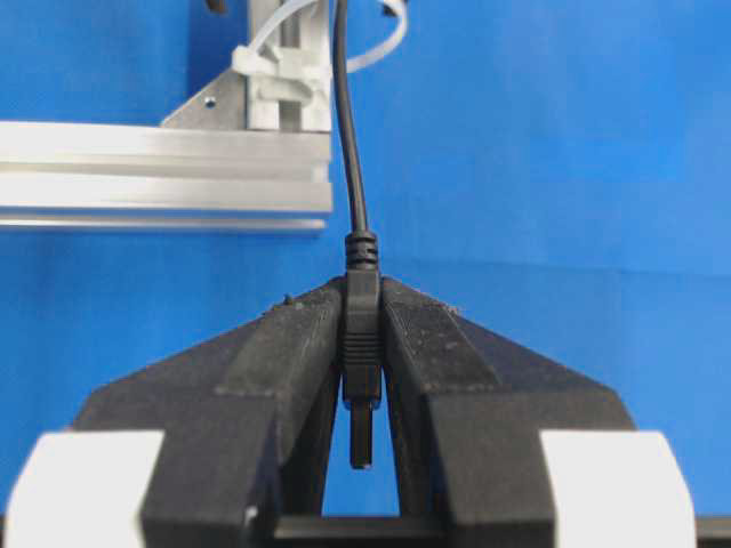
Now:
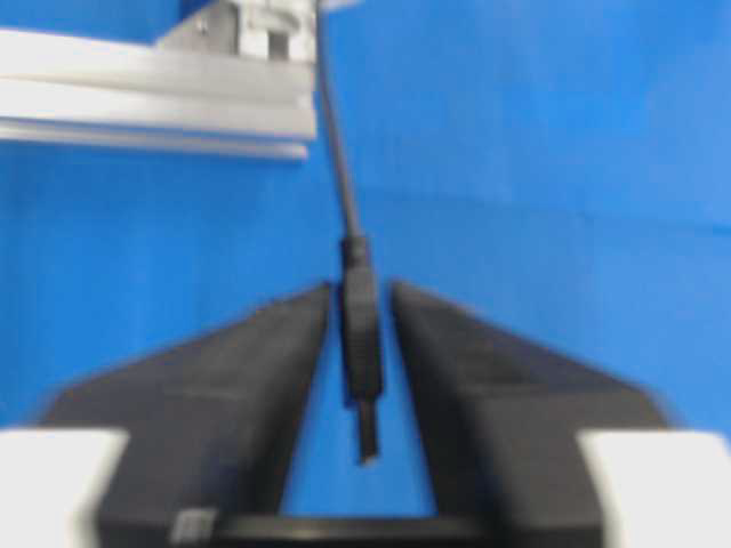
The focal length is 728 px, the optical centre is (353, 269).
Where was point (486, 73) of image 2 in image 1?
[512, 127]
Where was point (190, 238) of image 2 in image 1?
[204, 322]
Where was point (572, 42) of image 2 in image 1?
[603, 88]
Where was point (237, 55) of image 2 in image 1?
[246, 129]
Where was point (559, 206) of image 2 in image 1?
[598, 265]
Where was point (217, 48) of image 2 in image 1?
[226, 122]
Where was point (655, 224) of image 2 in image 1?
[704, 279]
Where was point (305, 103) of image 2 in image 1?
[321, 174]
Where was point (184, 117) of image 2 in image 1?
[192, 197]
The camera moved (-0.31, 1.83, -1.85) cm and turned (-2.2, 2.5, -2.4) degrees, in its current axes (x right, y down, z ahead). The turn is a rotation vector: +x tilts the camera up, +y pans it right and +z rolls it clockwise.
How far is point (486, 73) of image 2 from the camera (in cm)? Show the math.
Match in image 1: (512, 127)
Lens distortion: small
Corrected for the turn = (512, 127) rotated by (2.2, -2.5, 2.4) degrees = (487, 105)
Parallax in y = 105 - 73 = 32 px
Pixels from centre = 105 - 269 = -164 px
Depth = (focal length * move down - pixels from centre * move ahead) / parallax = (728 * 1.83 - (-164) * (-1.85)) / 32 = (1332.24 - 303.4) / 32 = 1028.84 / 32 = 32.2 cm
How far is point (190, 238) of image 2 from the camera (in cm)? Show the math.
Match in image 1: (204, 322)
Lens distortion: small
Corrected for the turn = (204, 322) rotated by (2.2, -2.5, 2.4) degrees = (169, 287)
Parallax in y = 287 - 238 = 49 px
Pixels from centre = 287 - 269 = 18 px
Depth = (focal length * move down - pixels from centre * move ahead) / parallax = (728 * 1.83 - 18 * (-1.85)) / 49 = (1332.24 - (-33.3)) / 49 = 1365.54 / 49 = 27.9 cm
